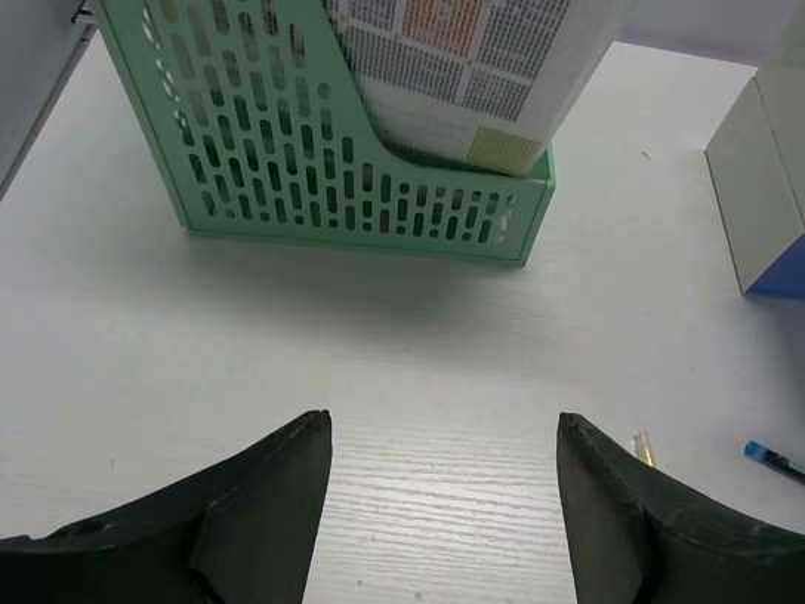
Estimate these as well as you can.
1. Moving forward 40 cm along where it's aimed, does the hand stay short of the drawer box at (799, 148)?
Nope
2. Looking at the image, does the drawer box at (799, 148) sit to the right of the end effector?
Yep
